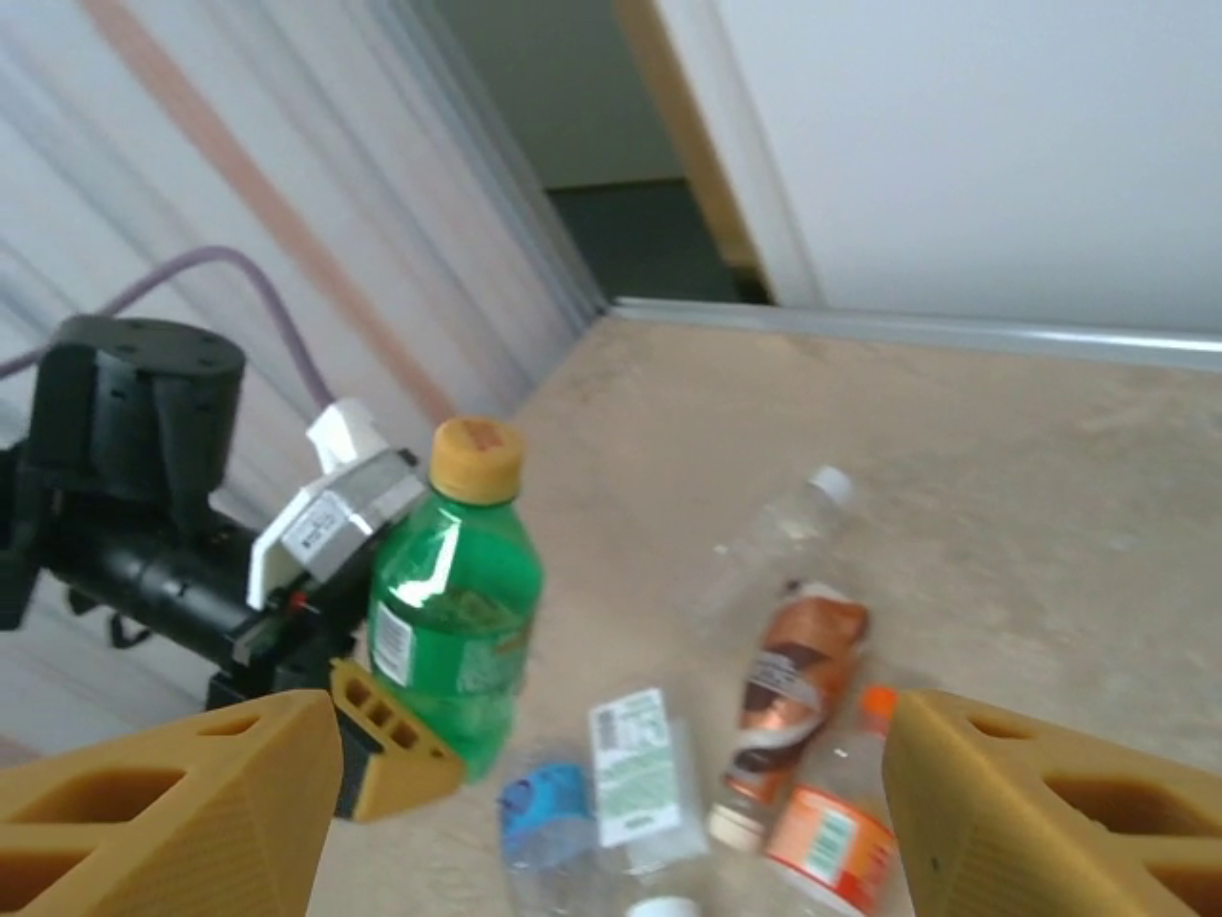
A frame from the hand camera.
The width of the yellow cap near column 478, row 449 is 0.030 metres.
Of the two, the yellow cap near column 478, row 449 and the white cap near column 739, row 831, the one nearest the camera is the yellow cap.
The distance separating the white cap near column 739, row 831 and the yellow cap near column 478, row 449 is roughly 0.308 metres.
